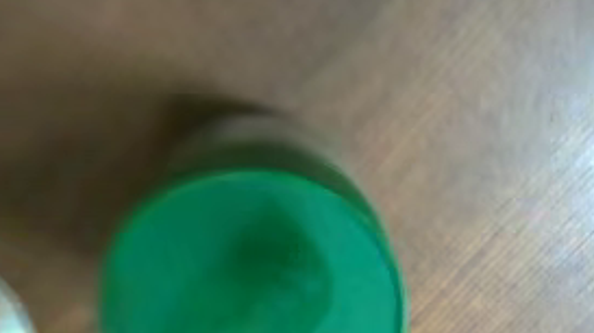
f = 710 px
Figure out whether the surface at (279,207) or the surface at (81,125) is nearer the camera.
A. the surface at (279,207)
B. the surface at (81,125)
A

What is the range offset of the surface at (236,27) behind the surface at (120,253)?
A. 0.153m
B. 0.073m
B

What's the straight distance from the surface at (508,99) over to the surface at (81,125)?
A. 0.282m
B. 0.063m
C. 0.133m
C

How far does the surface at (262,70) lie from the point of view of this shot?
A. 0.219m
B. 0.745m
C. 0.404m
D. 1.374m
A

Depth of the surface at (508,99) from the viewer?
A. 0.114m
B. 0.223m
B

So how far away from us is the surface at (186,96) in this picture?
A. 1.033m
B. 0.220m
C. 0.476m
B

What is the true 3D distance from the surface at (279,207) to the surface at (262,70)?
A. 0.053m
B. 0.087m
B

